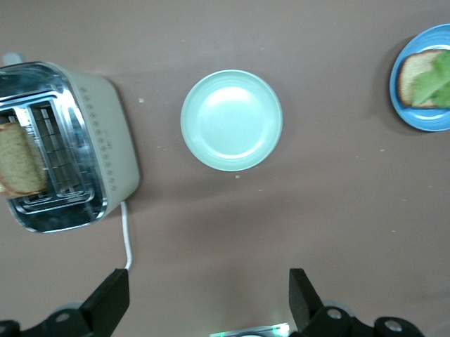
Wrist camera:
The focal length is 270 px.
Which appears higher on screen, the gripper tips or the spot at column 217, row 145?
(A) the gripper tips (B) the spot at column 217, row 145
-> (B) the spot at column 217, row 145
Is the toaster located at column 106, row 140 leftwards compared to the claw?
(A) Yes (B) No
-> (A) Yes
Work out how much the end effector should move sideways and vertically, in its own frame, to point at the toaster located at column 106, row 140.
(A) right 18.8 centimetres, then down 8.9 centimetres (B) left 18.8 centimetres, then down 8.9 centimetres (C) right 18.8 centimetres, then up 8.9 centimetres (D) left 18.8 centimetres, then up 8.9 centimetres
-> (D) left 18.8 centimetres, then up 8.9 centimetres
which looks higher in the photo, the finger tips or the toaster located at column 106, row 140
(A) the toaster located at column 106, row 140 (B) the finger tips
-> (A) the toaster located at column 106, row 140
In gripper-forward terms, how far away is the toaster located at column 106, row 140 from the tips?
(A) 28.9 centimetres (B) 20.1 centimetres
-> (A) 28.9 centimetres
